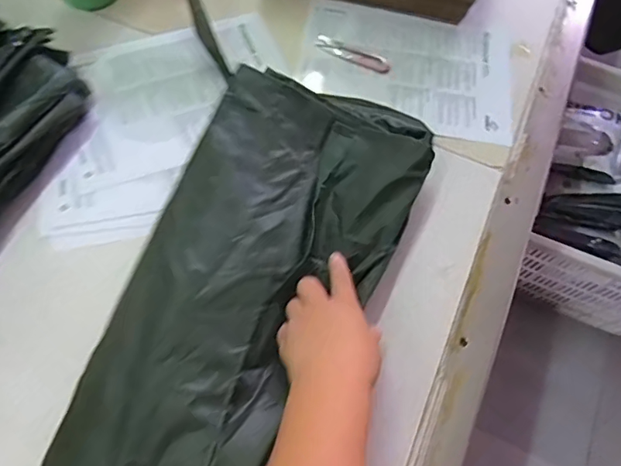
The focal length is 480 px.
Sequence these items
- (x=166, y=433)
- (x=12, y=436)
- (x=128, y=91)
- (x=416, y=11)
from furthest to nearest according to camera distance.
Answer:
1. (x=416, y=11)
2. (x=128, y=91)
3. (x=12, y=436)
4. (x=166, y=433)

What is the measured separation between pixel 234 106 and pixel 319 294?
0.223 metres

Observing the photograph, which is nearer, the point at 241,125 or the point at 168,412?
the point at 168,412

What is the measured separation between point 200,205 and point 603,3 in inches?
34.91

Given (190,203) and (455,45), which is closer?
(190,203)

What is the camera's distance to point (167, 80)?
0.616 metres

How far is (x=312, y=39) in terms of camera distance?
2.191 feet

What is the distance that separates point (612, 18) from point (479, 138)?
22.11 inches

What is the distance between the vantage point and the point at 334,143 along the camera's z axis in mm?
543

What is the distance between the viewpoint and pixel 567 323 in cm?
144.9

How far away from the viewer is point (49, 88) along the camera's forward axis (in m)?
0.531

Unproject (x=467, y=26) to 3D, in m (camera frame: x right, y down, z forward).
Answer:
(0.226, -0.297, 0.697)

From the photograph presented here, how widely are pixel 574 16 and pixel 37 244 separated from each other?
2.607 feet

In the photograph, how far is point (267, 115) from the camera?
518mm

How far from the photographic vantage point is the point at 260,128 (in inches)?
20.09

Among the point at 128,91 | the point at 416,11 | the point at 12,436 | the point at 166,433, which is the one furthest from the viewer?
the point at 416,11

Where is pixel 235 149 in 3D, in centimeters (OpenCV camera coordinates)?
(-7.6, -8.6, 49.5)

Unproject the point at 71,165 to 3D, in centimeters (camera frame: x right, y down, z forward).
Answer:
(-27.7, -7.8, 56.1)

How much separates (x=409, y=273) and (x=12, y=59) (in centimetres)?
49.7

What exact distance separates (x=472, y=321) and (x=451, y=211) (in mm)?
130

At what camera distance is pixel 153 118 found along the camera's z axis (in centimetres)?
59.4

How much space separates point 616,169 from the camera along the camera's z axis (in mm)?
1317

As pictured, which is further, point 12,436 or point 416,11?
point 416,11
